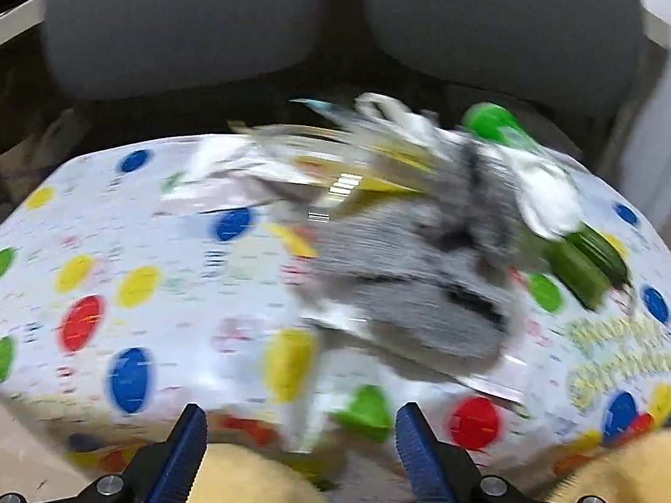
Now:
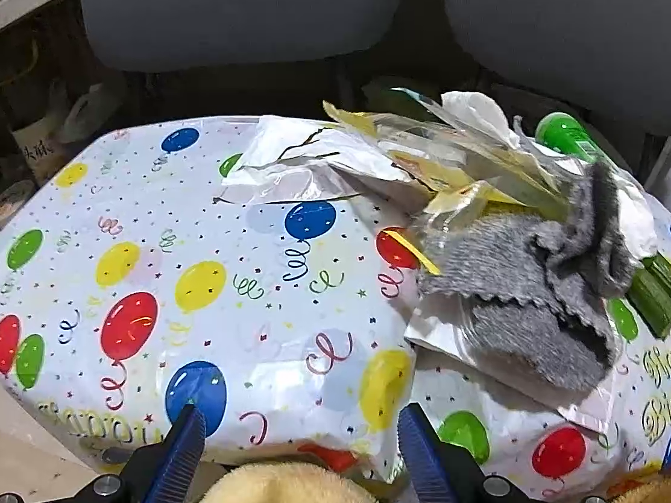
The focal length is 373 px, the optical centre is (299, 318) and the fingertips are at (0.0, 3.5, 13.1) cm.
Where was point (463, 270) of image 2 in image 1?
[341, 252]
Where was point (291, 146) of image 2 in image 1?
[220, 161]
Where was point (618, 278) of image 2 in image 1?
[504, 247]
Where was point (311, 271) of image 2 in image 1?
[228, 268]
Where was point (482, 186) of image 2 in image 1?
[361, 176]
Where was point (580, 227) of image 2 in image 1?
[456, 202]
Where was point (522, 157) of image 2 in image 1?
[411, 147]
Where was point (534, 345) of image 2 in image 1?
[420, 316]
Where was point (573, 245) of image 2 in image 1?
[451, 220]
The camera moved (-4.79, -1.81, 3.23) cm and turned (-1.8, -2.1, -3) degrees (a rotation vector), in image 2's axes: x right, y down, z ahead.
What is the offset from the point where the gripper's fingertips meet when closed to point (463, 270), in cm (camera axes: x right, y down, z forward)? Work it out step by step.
In image 1: (341, 252)
Lens distortion: too large to triangulate
Depth by eye ~ 18.0 cm
Right of the camera ~ 8.5 cm
Down from the camera ~ -2.5 cm
Offset = (right, down, depth) - fingertips = (8.5, -2.5, 18.0) - (0.0, 3.5, 13.1) = (8.5, -6.0, 4.9) cm
Between the fingers? no
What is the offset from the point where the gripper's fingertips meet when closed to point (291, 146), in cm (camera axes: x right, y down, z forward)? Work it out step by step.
In image 1: (220, 161)
Lens distortion: too large to triangulate
Depth by eye ~ 30.1 cm
Right of the camera ~ -0.7 cm
Down from the camera ~ -15.0 cm
Offset = (right, down, depth) - fingertips = (-0.7, -15.0, 30.1) - (0.0, 3.5, 13.1) = (-0.7, -18.5, 17.0) cm
Between the fingers? no
